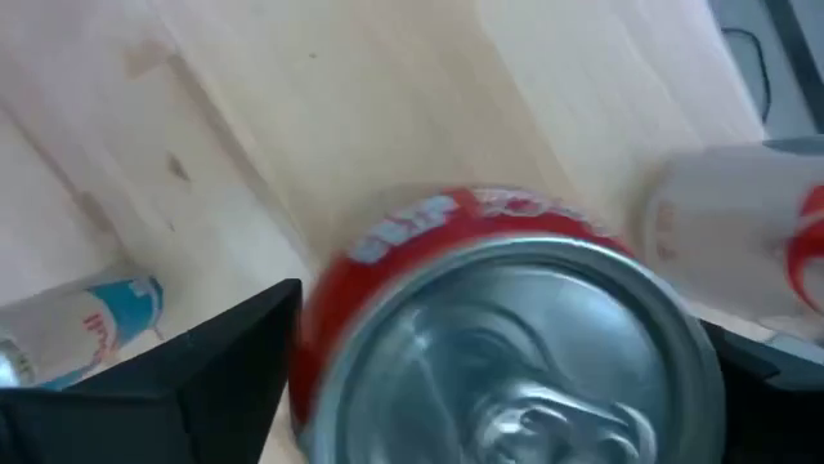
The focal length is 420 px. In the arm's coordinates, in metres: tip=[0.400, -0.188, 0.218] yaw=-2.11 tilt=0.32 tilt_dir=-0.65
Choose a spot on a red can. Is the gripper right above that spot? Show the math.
Red can: pixel (496, 337)
Going straight down, the gripper lands at: (449, 301)
Error right in the picture: about 0.003 m
Error up in the picture: about 0.002 m
Picture right, in the arm's axes = (cos(yaw), sin(yaw)) = (cos(-2.11), sin(-2.11)) = (-0.513, -0.858)
Picture up, in the arm's axes = (-sin(yaw), cos(yaw)) = (0.858, -0.513)
Move = error right * picture right + error up * picture up = 0.003 * (-0.513, -0.858) + 0.002 * (0.858, -0.513) = (0.000, -0.004) m
Goal = tip + move = (0.400, -0.188) + (0.000, -0.004) = (0.400, -0.192) m
Distance to move = sqrt(0.000^2 + (-0.004)^2) = 0.004 m
Lined up (within 0.02 m)? 0.004 < 0.02, so yes
